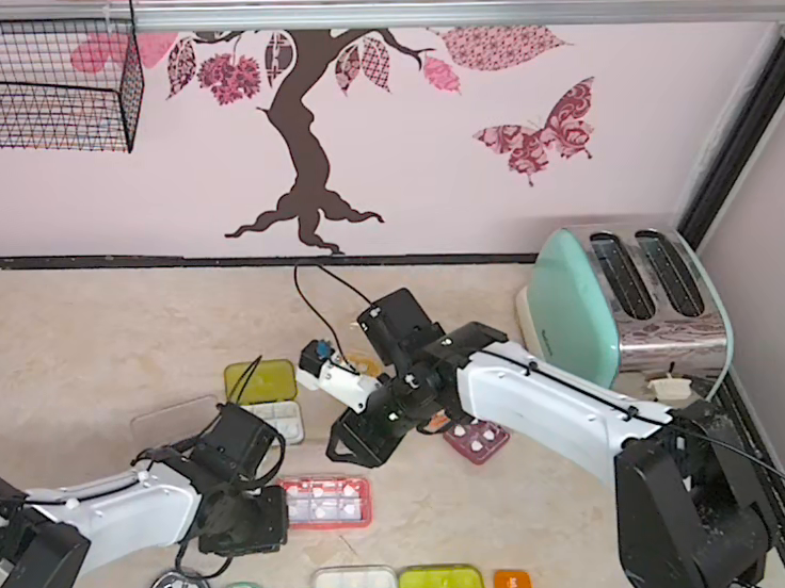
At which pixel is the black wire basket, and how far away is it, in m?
(30, 84), 0.812 m
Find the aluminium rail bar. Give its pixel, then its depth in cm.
(777, 10), 94.7 cm
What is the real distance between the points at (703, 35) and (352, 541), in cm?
80.2
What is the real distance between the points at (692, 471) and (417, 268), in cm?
69.4
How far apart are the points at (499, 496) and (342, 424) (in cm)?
28.2
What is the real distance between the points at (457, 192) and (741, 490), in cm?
74.0
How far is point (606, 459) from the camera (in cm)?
55.2
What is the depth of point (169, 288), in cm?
121.2
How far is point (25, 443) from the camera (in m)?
1.02
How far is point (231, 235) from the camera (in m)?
1.24
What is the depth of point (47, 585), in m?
0.48
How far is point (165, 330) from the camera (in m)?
1.15
